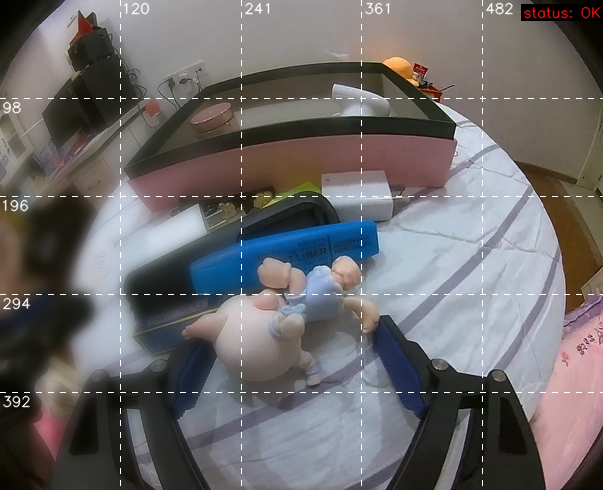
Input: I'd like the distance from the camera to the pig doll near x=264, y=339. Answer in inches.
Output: approximately 3.3in
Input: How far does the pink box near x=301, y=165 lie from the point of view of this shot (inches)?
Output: approximately 6.3in
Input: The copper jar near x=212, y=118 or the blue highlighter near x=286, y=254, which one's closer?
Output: the blue highlighter
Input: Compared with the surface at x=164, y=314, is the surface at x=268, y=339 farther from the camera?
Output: no
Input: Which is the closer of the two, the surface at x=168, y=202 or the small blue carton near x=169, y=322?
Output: the small blue carton near x=169, y=322
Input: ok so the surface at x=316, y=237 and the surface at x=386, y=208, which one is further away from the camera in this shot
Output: the surface at x=386, y=208
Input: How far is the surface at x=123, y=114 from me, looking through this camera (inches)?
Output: approximately 28.9in
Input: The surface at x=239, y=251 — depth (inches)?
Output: approximately 4.4in
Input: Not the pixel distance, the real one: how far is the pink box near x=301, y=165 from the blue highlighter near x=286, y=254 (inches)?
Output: approximately 3.2in
